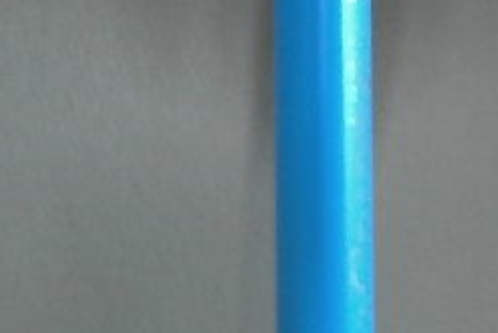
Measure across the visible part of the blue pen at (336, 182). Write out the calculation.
Real size ~ 1.4 cm
Edge pixels: (278, 183), (372, 182)
Size in the image = sqrt((372 - 278)**2 + (183 - 182)**2) = 94 px
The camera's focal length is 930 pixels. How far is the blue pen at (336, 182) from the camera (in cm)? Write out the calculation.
Depth = focal length * real size / size in the image = 930 * 1.4 / 94 = 13.9 cm
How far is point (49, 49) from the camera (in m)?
0.227
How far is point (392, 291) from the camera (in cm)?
25.9
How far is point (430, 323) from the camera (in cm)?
26.3
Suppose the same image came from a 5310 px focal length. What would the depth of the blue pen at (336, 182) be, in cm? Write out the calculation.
Depth = focal length * real size / size in the image = 5310 * 1.4 / 94 = 79.1 cm
